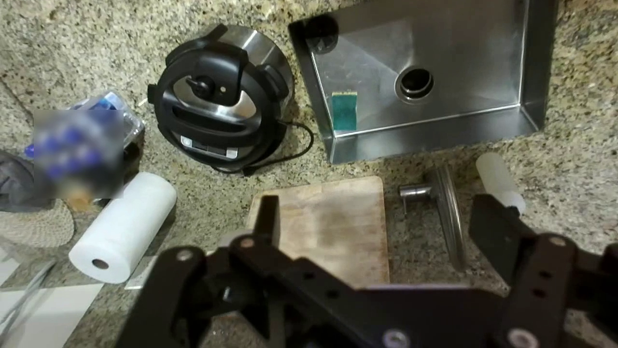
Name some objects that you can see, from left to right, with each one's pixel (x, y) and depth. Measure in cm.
- gray cloth: [19, 192]; 91.5 cm
- white paper towel roll: [111, 248]; 86.7 cm
- clear plastic package: [133, 125]; 92.5 cm
- black pressure cooker: [221, 96]; 59.4 cm
- wooden cutting board: [340, 226]; 88.2 cm
- green sponge: [344, 104]; 101.0 cm
- stainless steel sink: [382, 78]; 95.8 cm
- metal faucet: [452, 232]; 61.3 cm
- white bottle: [497, 180]; 81.6 cm

